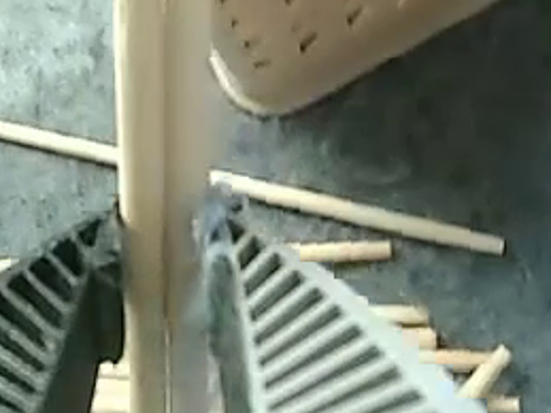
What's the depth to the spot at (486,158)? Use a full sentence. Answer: In this image, the depth of the spot at (486,158) is roughly 0.30 m.
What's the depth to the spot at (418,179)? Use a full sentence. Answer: In this image, the depth of the spot at (418,179) is roughly 0.30 m.
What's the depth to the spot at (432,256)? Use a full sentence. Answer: In this image, the depth of the spot at (432,256) is roughly 0.29 m.
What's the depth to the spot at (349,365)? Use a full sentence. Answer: In this image, the depth of the spot at (349,365) is roughly 0.10 m.
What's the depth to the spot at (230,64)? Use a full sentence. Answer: In this image, the depth of the spot at (230,64) is roughly 0.28 m.
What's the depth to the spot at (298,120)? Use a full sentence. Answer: In this image, the depth of the spot at (298,120) is roughly 0.31 m.
